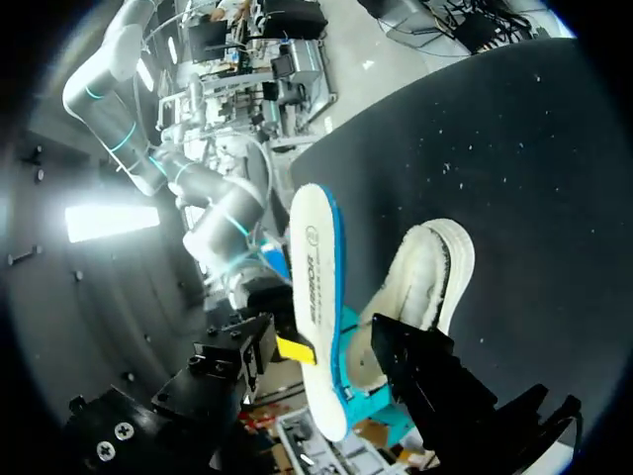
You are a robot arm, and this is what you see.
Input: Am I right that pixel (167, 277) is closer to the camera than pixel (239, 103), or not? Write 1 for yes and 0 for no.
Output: 0
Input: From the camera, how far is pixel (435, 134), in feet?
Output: 0.6
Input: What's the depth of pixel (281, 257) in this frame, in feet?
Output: 5.0
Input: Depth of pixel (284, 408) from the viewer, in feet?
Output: 6.4
